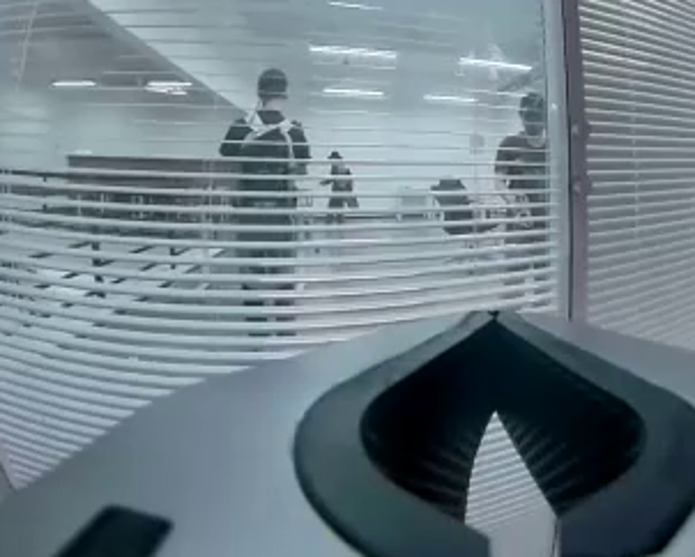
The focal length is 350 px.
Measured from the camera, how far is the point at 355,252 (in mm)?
498

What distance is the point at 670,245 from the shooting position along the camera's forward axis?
1.561 ft

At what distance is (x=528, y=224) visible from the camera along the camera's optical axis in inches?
18.90

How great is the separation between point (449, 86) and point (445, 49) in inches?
2.21

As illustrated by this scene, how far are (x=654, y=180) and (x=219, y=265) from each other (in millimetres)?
718

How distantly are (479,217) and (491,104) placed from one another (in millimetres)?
172

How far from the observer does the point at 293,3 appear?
396 mm

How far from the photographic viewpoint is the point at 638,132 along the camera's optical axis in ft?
1.357

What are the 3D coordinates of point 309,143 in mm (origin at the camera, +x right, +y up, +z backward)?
(-57, 172, -455)

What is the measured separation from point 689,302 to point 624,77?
0.500m

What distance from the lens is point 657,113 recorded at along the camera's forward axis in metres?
0.400

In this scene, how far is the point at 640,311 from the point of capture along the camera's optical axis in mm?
514

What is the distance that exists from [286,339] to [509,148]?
1.391 ft

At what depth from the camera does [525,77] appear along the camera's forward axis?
40.9cm

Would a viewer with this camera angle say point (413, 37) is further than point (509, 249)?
No

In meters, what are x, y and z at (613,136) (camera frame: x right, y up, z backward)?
(0.424, 0.211, -0.418)

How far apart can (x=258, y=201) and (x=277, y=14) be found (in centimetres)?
25.2

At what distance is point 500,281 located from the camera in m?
0.509

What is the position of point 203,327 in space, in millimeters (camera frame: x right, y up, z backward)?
(-200, -73, -530)
